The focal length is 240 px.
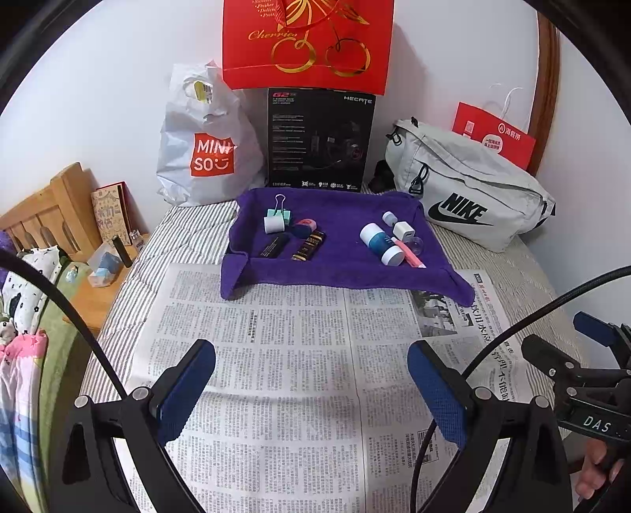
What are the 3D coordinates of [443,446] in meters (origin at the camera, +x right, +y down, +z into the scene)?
(0.142, 0.185, 0.182)

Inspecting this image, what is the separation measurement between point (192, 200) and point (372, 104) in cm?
41.7

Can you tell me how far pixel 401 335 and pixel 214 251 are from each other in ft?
1.021

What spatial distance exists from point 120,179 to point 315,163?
62.2 cm

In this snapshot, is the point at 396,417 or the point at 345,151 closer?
the point at 396,417

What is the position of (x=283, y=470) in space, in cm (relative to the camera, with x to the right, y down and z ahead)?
(-2.6, 18.4, 17.0)

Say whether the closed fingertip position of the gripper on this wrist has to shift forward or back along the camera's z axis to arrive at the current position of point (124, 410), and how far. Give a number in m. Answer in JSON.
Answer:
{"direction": "back", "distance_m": 0.078}

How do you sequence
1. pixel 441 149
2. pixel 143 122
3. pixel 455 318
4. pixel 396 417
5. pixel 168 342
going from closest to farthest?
pixel 396 417 → pixel 168 342 → pixel 455 318 → pixel 441 149 → pixel 143 122

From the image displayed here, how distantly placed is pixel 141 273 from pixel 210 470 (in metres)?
0.318

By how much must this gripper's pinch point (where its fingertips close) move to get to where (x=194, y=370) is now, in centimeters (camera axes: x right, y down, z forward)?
(-4.8, 0.5, -4.5)

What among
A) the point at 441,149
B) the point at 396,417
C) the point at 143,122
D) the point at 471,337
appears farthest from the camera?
the point at 143,122

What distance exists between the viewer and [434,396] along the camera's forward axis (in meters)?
0.079

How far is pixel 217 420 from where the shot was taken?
19.7 cm

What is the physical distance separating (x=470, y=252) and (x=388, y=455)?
16.00 inches

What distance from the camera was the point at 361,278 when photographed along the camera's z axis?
12.72 inches

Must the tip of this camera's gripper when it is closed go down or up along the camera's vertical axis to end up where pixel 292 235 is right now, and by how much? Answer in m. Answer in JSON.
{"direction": "up", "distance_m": 0.098}

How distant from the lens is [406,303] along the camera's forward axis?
0.321 meters

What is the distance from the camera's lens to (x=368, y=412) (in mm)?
215

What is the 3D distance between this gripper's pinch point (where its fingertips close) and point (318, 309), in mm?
180

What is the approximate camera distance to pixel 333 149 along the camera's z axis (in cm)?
45.3

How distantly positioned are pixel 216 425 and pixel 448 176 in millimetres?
538

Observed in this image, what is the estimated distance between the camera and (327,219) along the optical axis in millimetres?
439

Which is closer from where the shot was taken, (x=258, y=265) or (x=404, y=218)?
(x=258, y=265)

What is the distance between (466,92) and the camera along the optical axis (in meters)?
0.395

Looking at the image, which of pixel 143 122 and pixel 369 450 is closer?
pixel 369 450

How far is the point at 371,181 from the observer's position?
21.74 inches

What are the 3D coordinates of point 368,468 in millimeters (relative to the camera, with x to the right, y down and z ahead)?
(55, 187, 173)
